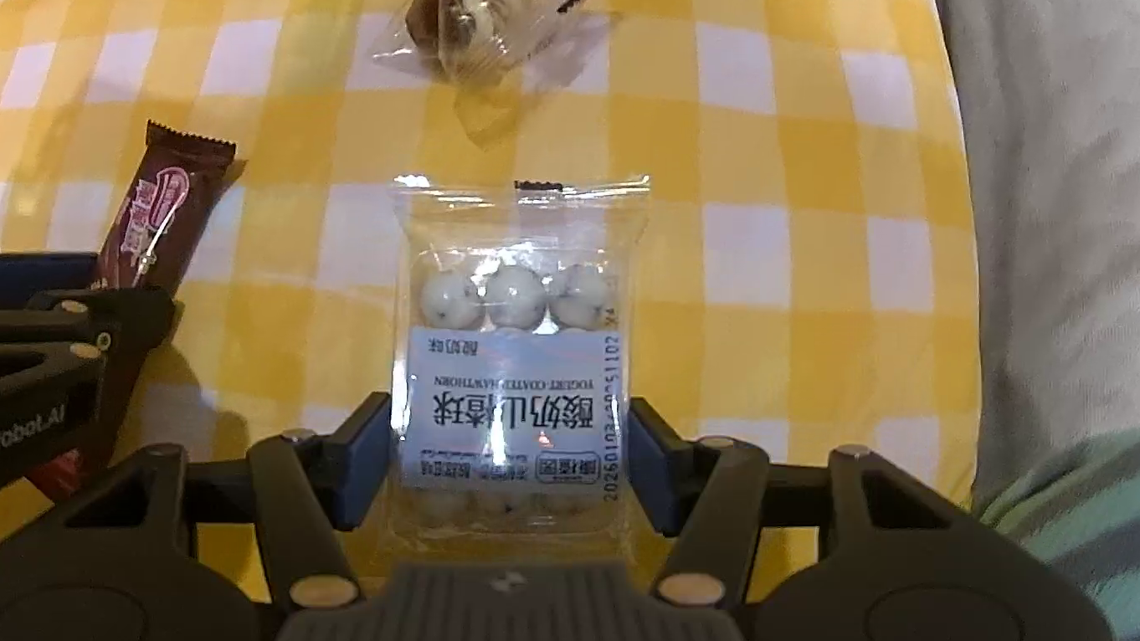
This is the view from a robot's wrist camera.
The span of the white label at pixel <511, 410> from edge to edge is 4.6 centimeters.
A gripper closing on the snack bag at pixel <511, 369> needs an opening of about 5.2 centimeters.
The snack bag at pixel <511, 369> is at a depth of 13.7 centimeters.
Tip to tip, the snack bag at pixel <511, 369> measures about 8.6 centimeters.
The image puts the white label at pixel <511, 410> at a depth of 13.4 centimeters.
